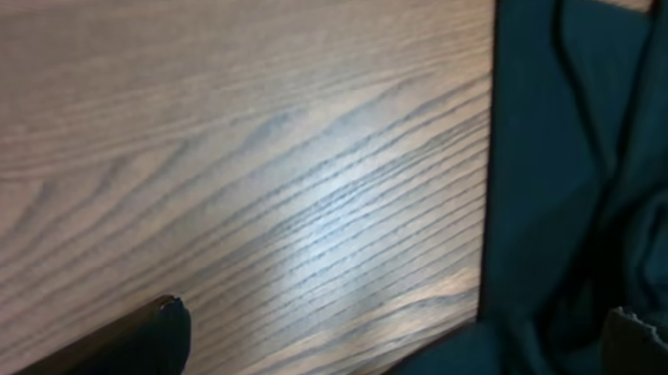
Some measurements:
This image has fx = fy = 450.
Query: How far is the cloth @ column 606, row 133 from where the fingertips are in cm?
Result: about 26.4 cm
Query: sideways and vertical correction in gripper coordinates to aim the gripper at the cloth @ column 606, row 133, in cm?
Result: right: 14.3 cm, then down: 4.6 cm
